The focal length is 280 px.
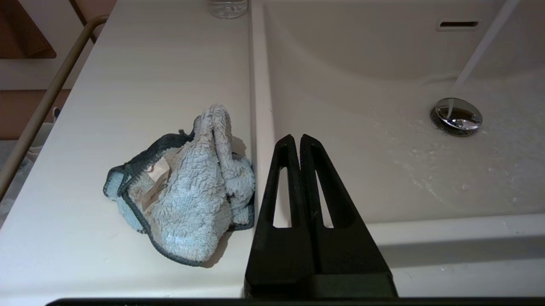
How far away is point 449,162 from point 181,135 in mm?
322

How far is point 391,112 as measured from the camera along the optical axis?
0.40 m

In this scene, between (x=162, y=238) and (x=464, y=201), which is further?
(x=464, y=201)

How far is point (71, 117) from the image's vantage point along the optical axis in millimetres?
326

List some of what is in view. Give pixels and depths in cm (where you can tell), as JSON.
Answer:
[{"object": "grey towel", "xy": [187, 187], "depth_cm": 19.1}, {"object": "metal rail", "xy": [42, 101]}, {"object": "counter", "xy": [149, 63], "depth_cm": 39.6}]

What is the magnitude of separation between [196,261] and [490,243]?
0.21 metres

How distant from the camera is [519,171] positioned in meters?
0.34

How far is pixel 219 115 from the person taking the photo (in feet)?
0.70

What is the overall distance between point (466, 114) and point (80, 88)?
518 mm

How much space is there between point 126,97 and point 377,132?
1.086ft

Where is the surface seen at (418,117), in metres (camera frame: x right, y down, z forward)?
(0.208, -0.057, 0.395)

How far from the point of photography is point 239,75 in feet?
1.28

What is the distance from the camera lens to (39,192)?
26.5cm

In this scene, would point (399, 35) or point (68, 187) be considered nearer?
point (68, 187)

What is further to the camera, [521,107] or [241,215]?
[521,107]

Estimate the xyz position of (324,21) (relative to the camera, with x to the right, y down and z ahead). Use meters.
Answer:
(0.073, -0.194, 0.392)

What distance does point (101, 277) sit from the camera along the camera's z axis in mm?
221

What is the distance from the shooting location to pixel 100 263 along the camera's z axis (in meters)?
0.23
